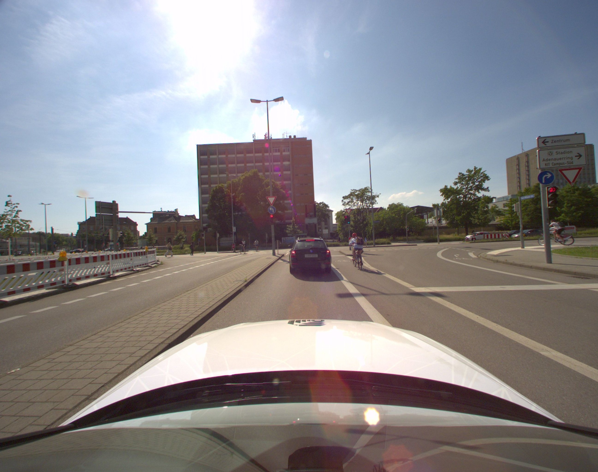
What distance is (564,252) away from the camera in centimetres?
1118

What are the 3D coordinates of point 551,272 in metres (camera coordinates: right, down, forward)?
(8.79, 1.34, 7.91)

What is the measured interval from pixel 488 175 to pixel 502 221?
2030 centimetres

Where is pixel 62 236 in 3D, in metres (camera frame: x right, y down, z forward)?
(-63.12, 0.36, 58.69)

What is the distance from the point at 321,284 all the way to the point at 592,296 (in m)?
6.35

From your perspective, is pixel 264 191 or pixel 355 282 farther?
pixel 264 191

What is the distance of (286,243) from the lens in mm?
53222

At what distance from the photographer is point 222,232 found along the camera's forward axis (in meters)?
57.3

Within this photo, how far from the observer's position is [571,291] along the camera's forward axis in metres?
5.55

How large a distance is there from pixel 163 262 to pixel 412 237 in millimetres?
45602

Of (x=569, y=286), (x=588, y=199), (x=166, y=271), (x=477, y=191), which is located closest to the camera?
(x=569, y=286)

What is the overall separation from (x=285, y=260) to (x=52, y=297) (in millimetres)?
10133

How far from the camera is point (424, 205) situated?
73882 mm

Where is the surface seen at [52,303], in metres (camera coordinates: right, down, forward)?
(-6.97, 1.88, 6.21)

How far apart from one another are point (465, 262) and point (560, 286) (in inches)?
215

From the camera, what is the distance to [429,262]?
11.9 m

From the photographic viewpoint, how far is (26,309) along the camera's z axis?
18.7 ft

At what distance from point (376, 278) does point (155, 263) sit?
52.1ft

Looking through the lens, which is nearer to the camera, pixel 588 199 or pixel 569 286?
pixel 569 286

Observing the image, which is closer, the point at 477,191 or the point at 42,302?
the point at 42,302

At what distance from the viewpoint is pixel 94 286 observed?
858 centimetres

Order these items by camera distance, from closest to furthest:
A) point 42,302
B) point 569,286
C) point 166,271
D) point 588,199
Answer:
1. point 569,286
2. point 42,302
3. point 166,271
4. point 588,199

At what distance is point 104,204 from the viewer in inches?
878
